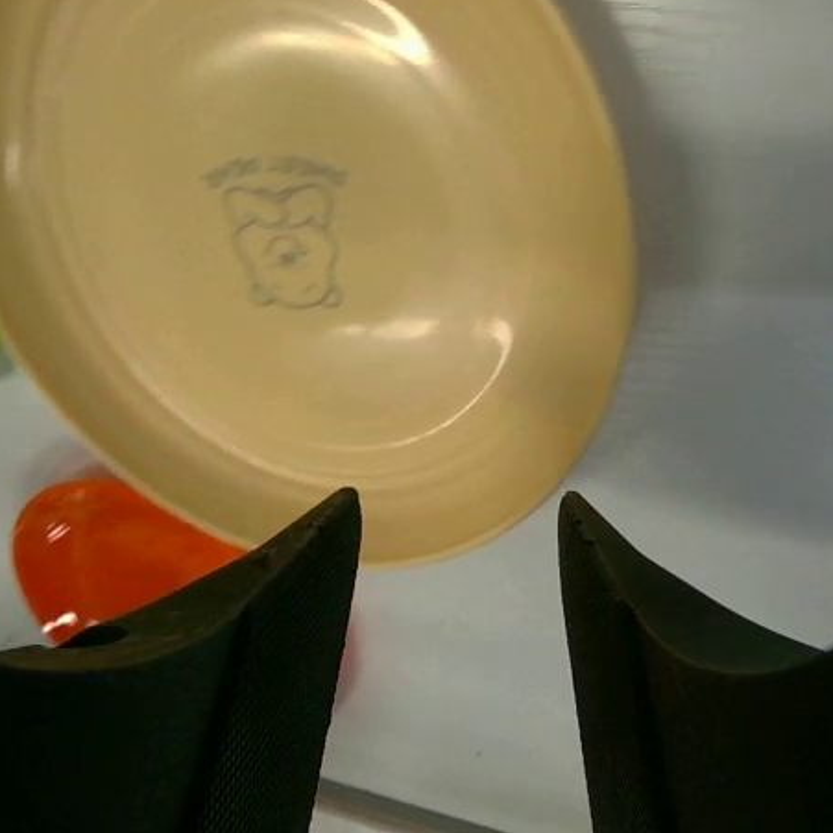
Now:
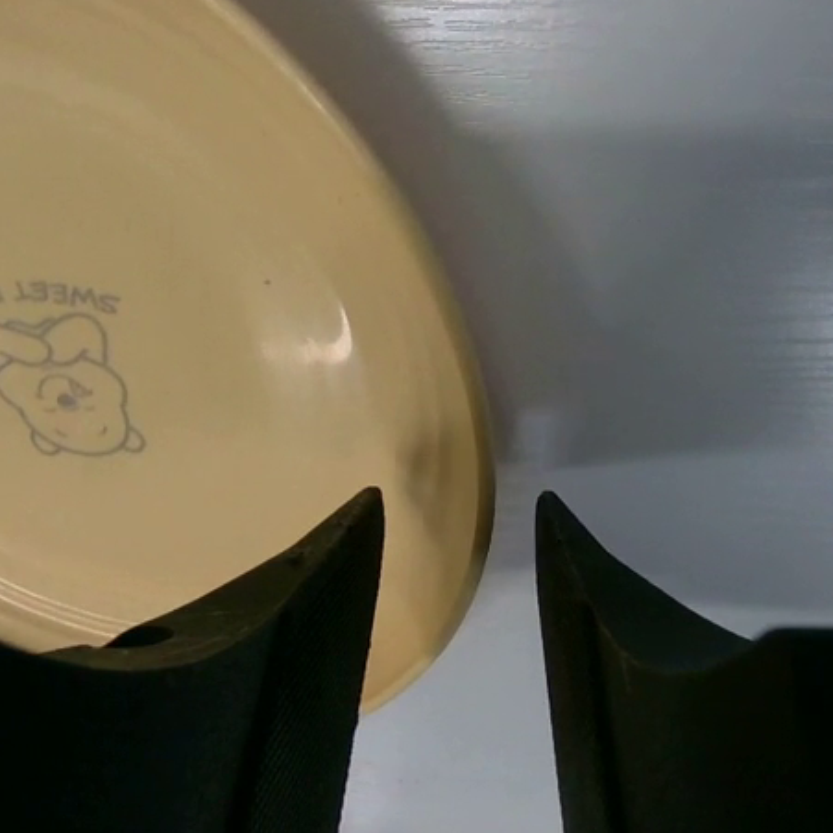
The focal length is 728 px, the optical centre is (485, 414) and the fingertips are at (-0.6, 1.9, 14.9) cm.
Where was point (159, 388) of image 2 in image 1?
[363, 253]
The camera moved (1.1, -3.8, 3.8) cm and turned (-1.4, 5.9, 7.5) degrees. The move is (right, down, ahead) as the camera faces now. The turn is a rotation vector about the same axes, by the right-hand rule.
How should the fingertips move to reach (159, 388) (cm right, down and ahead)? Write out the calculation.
Match in image 1: (363, 253)
Lens distortion: small
Corrected for the turn = (363, 253) rotated by (1.4, -5.9, -7.5) degrees = (262, 253)
Shift in y = 253 - 388 = -135 px
Pixels from centre = 253 - 414 = -161 px
Depth = (focal length * move down - pixels from centre * move ahead) / shift = (728 * (-3.8) - (-161) * 3.8) / (-135) = (-2766.4 - (-611.8)) / (-135) = -2154.6 / (-135) = 16.0 cm
Right of the camera = (x - centre x) * depth / focal length = (159 - 485) * 16.0 / 728 = -7.2 cm
Down from the camera = (y - centre y) * depth / focal length = (388 - 414) * 16.0 / 728 = -0.6 cm
Offset = (right, down, depth) - fingertips = (-7.2, -0.6, 16.0) - (-0.6, 1.9, 14.9) = (-6.6, -2.5, 1.1) cm
Would closing now pinch that exact spot? no
